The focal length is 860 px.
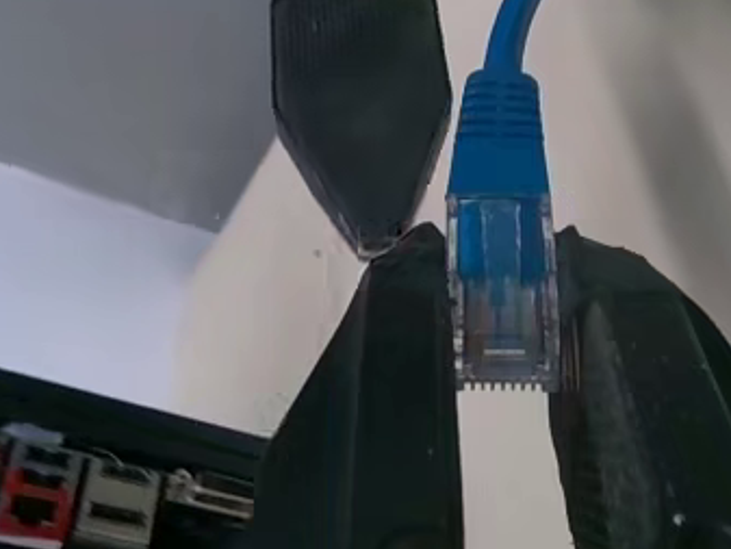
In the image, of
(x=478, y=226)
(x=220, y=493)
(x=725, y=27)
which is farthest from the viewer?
(x=220, y=493)

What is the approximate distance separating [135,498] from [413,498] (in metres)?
0.296

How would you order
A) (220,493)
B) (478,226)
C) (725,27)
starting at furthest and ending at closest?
1. (220,493)
2. (725,27)
3. (478,226)

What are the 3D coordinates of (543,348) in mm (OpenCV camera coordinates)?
(18, 7, 88)

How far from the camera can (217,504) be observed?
1.159 feet

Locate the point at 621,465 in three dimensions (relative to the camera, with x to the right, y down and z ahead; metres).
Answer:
(0.020, 0.015, 0.069)

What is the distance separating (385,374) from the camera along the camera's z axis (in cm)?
7.2

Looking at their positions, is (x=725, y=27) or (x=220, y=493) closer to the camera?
(x=725, y=27)

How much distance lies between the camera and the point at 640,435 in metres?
0.066

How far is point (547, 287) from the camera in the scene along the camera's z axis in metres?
0.089

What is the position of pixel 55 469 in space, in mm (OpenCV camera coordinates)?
(-110, 69, 322)

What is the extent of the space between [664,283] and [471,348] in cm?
2.1

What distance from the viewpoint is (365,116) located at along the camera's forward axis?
13.7cm

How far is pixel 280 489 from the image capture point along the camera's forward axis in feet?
0.220

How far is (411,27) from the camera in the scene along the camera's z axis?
141mm

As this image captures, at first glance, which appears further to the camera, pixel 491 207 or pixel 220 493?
pixel 220 493

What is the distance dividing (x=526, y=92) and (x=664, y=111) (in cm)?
14.2

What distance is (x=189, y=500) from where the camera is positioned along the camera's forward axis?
34.7 cm

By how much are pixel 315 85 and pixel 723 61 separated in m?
0.127

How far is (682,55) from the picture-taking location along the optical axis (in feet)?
0.745

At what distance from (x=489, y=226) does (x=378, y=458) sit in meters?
0.035

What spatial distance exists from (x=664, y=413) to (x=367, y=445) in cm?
2.3
